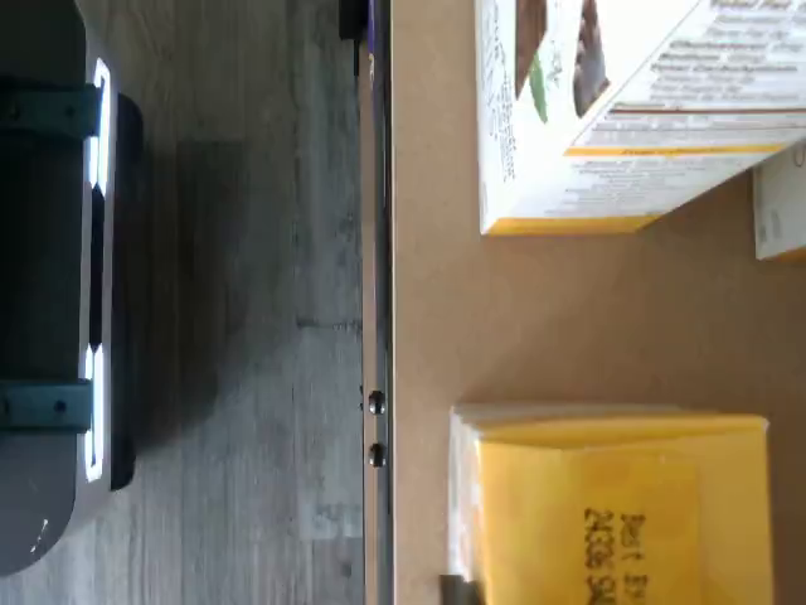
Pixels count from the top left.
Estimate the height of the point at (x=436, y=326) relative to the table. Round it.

0 inches.

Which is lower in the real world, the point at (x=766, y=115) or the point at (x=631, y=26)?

The point at (x=766, y=115).

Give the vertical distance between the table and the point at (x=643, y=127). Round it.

4 inches.

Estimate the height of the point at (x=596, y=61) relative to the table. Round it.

5 inches.

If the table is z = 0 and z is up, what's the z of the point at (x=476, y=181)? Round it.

0 inches.

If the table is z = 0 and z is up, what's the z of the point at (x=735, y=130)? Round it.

4 inches.

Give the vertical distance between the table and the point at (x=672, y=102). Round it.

5 inches.

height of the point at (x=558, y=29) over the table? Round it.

4 inches.

